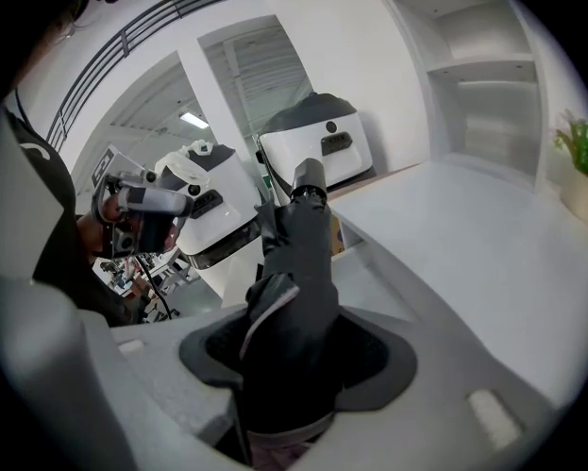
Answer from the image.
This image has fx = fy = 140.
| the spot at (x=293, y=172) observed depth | 65.0 cm |
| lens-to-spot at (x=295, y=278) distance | 9.0 cm |
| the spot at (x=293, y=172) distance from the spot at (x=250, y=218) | 30.1 cm |
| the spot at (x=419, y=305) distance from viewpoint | 20.4 cm |
